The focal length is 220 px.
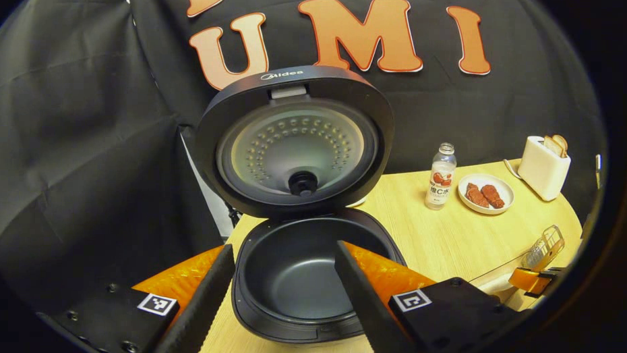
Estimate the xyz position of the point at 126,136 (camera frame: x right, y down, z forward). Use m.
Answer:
(-0.640, -0.146, 0.526)

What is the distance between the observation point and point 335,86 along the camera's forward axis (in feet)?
0.572

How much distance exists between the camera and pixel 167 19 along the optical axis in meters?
0.501

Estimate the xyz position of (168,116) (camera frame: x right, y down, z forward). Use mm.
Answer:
(-638, -297, 770)

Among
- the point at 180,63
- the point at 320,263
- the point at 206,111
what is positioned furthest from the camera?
the point at 180,63

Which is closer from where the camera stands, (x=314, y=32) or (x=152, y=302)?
(x=152, y=302)

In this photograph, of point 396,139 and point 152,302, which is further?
point 396,139

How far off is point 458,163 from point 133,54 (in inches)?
56.22

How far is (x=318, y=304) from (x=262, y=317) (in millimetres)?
131

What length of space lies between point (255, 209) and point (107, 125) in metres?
0.621

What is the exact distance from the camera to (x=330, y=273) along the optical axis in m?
0.364

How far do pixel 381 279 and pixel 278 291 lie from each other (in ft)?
0.978

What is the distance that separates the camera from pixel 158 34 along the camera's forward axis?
53.3cm

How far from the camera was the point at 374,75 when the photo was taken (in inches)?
22.71

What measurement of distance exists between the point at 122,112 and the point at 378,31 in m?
0.909

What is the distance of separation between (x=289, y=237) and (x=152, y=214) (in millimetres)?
654

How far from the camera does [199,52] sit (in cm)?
58.7

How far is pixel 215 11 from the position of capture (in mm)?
487

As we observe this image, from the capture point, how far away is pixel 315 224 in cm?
36.7

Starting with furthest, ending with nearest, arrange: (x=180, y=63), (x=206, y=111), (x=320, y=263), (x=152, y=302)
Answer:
(x=180, y=63), (x=320, y=263), (x=206, y=111), (x=152, y=302)

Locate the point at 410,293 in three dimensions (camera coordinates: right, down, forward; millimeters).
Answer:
(46, 60, 78)

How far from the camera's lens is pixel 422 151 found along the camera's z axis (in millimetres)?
723

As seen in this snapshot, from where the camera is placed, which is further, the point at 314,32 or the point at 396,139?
the point at 396,139
